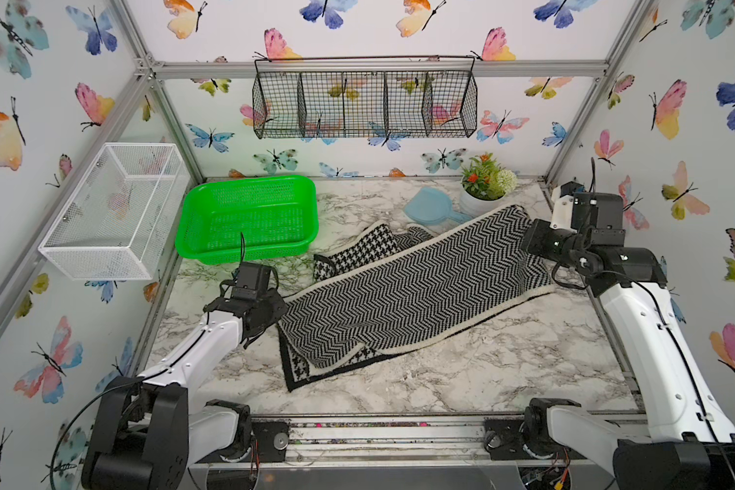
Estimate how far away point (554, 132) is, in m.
1.133
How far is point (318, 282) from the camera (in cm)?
93.9
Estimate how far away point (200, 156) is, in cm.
119.3
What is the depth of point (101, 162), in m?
0.736
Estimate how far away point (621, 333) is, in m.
0.480
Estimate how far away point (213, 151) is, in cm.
118.3
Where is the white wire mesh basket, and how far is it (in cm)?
(123, 204), 77.9 cm
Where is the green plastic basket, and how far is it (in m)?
(225, 220), 1.123 m
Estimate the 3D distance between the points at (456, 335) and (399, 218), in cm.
39.1
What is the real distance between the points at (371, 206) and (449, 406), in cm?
59.4
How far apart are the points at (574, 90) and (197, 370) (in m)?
1.116
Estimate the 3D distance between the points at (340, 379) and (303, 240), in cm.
34.8
